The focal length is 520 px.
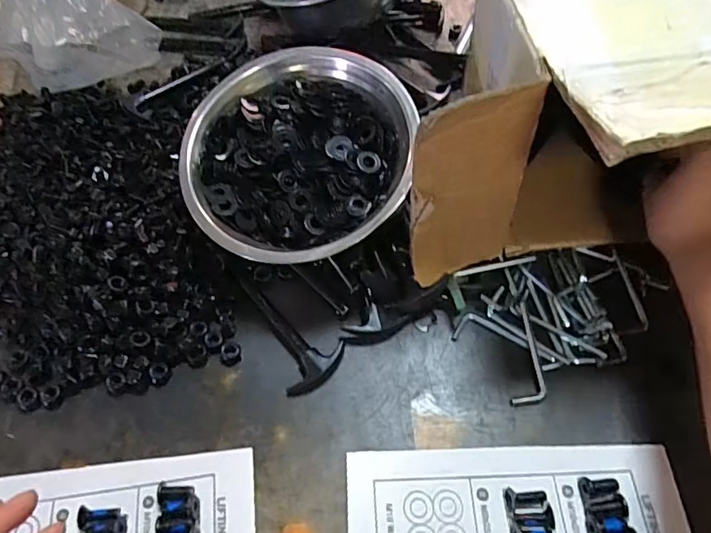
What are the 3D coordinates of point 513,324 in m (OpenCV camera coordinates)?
(0.128, 0.047, 0.423)

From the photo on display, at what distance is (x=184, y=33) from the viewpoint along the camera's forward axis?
60.2 centimetres

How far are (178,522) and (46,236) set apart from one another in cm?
24.8

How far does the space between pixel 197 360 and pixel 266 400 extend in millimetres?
63

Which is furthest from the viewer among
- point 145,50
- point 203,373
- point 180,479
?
point 145,50

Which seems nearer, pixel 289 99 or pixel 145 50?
pixel 289 99

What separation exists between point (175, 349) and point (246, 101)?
0.21 meters

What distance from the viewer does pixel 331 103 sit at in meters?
0.44

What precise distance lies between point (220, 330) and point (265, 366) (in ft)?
0.15

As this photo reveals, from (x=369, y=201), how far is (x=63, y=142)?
12.20 inches

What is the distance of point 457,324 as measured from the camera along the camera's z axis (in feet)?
1.40

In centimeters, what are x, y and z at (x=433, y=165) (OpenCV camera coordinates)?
(4.9, -6.4, 33.1)

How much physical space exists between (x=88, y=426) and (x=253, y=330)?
141 mm

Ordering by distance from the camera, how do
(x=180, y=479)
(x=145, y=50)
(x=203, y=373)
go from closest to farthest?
1. (x=180, y=479)
2. (x=203, y=373)
3. (x=145, y=50)

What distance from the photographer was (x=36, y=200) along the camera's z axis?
1.481ft

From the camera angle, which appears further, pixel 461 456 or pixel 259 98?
pixel 259 98

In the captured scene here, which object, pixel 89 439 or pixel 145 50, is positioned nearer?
pixel 89 439

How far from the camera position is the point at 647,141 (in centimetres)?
24.4

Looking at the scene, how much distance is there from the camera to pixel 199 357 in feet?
1.34

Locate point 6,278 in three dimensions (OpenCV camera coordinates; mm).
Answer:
(-285, 10, 420)

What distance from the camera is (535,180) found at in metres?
0.48

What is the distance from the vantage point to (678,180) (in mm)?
384

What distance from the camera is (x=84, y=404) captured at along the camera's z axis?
0.40 meters
